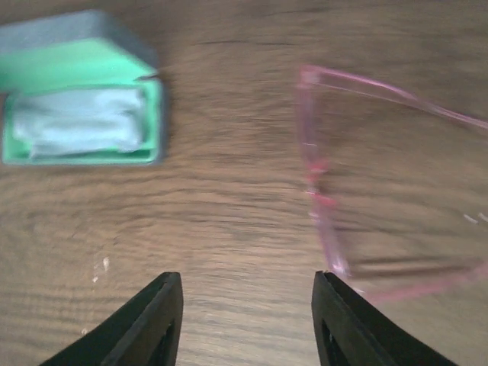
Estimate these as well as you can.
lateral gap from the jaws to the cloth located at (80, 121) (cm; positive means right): -14.2
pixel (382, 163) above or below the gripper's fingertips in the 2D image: above
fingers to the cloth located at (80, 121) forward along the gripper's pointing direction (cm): 17.7
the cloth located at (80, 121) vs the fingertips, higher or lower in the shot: higher
